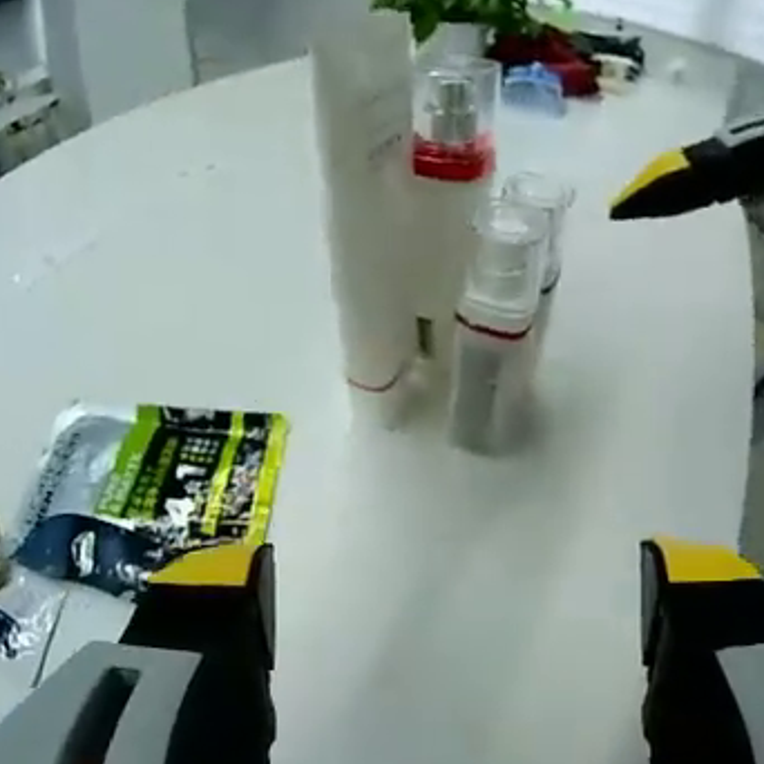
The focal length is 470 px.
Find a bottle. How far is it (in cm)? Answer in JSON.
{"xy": [494, 318], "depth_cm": 17.3}
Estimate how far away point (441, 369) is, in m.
0.260
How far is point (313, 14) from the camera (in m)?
2.180
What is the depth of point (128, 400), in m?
0.237
